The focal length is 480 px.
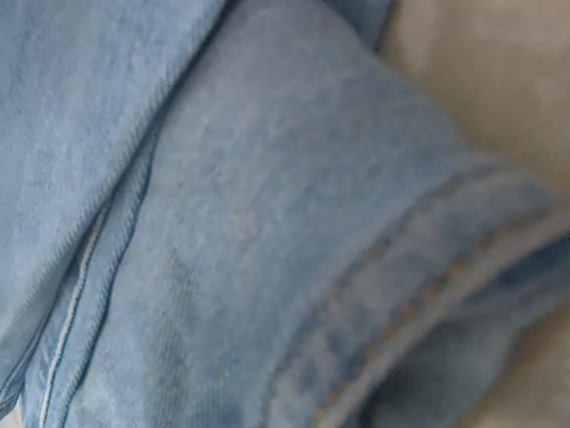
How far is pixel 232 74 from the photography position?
88mm

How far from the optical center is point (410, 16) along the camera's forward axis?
0.092 meters

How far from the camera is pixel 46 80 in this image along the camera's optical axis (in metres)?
0.147

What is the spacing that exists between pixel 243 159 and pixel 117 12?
5.5cm

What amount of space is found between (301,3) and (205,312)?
52 millimetres

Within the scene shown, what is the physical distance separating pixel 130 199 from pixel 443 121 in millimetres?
67

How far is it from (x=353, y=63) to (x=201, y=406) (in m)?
0.062

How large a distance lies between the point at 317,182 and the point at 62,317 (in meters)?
0.103

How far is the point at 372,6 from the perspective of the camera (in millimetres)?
93

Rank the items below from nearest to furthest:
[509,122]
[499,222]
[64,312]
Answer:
[499,222] → [509,122] → [64,312]

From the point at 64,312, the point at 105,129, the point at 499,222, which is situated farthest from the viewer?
the point at 64,312

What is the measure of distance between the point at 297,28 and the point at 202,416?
68 millimetres

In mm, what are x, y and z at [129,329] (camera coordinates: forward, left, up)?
(109, 37, -26)

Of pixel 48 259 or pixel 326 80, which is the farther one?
pixel 48 259

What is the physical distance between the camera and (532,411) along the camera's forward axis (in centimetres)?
8.1

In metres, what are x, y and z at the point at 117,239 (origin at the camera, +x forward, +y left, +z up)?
(0.112, 0.041, -0.006)

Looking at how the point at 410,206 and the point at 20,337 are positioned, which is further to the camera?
the point at 20,337

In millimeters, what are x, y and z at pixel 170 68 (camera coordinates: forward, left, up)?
(93, 22, 26)

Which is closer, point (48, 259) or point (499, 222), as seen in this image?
point (499, 222)

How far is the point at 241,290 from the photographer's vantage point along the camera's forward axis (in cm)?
8.0

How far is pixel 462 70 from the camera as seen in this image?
0.282 feet

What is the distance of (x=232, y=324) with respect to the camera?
8.2 centimetres

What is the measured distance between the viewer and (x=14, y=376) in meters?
0.161
